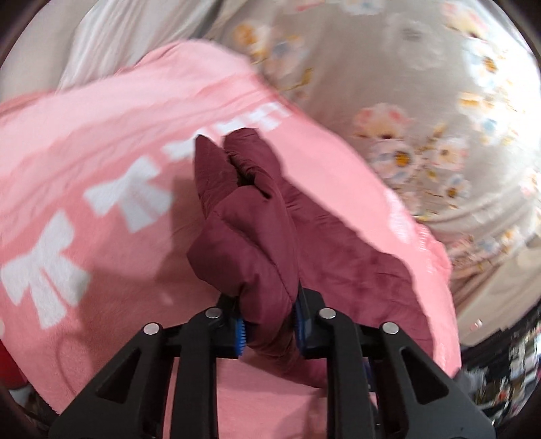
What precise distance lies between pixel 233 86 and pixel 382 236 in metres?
0.593

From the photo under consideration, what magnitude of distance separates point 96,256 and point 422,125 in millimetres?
879

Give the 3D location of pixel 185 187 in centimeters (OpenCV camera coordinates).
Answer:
(-10.8, -4.0, 25.0)

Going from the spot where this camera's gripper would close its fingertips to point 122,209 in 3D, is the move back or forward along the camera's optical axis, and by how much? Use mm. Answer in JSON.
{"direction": "forward", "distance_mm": 49}

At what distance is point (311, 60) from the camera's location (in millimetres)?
539

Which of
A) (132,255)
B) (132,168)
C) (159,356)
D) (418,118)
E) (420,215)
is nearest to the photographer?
(159,356)

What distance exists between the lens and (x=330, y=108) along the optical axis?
2.115 feet

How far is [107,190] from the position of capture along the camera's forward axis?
0.588 ft

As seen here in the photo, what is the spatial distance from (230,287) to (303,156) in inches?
19.68

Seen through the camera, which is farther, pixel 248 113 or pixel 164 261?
pixel 248 113

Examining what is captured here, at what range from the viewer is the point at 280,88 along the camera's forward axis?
2.169 ft

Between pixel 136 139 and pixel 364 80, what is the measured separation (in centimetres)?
66.2

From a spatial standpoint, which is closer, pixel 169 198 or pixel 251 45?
pixel 169 198

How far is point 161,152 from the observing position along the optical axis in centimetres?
26.1

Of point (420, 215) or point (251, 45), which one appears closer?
point (251, 45)

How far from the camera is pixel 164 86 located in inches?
14.80

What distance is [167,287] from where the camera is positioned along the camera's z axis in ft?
0.544

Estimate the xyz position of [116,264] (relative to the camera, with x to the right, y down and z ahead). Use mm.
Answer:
(-138, 42, 147)

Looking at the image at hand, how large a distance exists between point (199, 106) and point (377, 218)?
0.567 meters

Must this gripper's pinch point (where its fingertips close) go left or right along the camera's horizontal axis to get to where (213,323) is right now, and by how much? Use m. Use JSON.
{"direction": "left", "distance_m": 0.021}

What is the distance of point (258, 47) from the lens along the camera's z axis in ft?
1.807

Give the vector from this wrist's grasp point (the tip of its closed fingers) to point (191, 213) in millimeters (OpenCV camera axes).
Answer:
(-91, -40, 101)

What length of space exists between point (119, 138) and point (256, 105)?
43.5 cm

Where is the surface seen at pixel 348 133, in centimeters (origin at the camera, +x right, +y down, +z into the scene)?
(29.2, -31.6, 69.3)

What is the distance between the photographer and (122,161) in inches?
8.34

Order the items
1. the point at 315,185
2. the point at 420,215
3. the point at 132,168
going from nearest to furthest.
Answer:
the point at 132,168, the point at 315,185, the point at 420,215

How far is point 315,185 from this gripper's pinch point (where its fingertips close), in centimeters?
37.0
